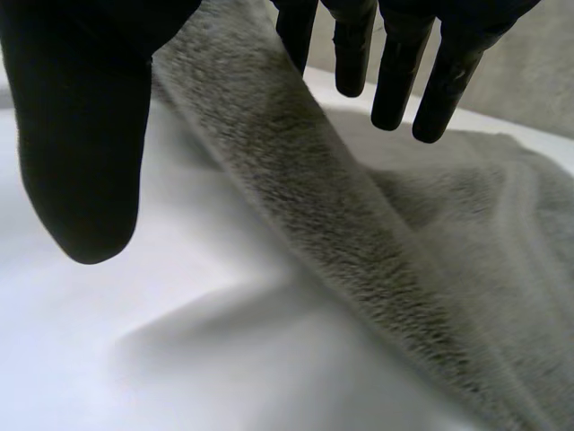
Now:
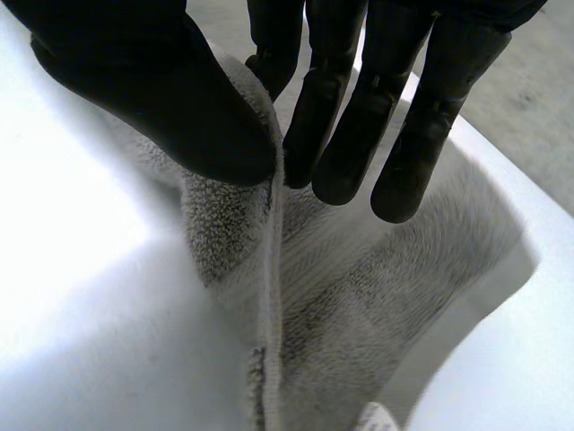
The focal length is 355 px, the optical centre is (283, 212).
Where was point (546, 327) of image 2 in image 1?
out of view
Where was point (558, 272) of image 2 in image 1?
out of view
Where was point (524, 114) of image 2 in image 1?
out of view
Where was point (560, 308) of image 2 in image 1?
out of view
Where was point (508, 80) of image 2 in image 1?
out of view
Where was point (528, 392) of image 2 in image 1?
out of view
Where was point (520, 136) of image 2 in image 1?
out of view
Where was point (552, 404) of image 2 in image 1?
out of view
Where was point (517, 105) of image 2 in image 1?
out of view
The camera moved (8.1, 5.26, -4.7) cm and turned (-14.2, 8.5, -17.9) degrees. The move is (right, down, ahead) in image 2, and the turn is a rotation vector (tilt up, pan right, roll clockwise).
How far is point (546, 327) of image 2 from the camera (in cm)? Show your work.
Match in image 1: out of view, so can't triangulate
Depth ≈ 29.1 cm
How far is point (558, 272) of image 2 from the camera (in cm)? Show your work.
Match in image 1: out of view, so can't triangulate
Depth ≈ 36.9 cm
